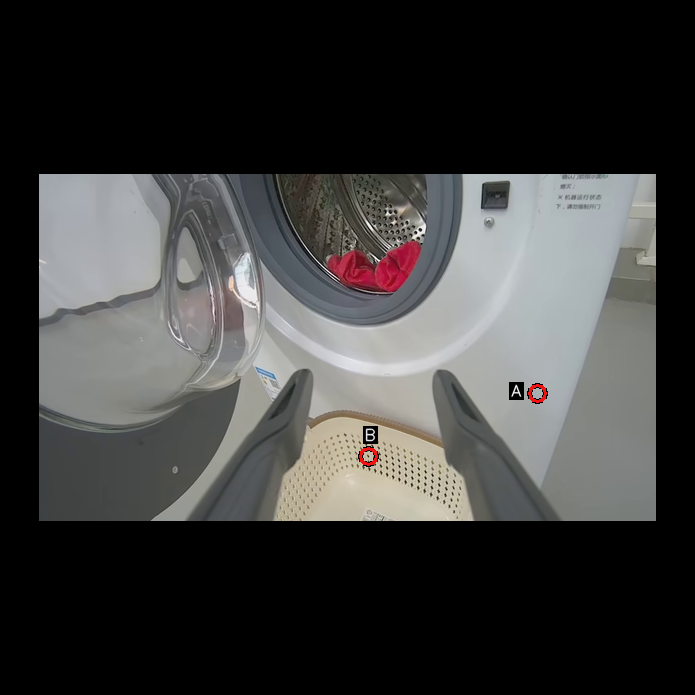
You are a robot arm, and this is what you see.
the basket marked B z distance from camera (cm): 56.3
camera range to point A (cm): 32.2
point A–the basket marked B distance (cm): 33.0
